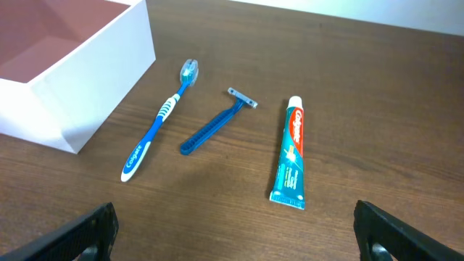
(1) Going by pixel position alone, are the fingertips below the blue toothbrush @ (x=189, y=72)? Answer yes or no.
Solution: yes
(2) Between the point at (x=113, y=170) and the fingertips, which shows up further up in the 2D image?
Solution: the point at (x=113, y=170)
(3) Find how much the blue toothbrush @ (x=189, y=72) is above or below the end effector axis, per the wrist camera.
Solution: up 8 millimetres
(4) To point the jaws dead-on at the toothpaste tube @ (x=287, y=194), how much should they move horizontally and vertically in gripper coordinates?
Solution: right 56 millimetres / down 83 millimetres
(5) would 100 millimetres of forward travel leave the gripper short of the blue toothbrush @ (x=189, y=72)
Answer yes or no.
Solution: yes
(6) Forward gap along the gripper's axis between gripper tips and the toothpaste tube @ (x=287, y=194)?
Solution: ~112 millimetres
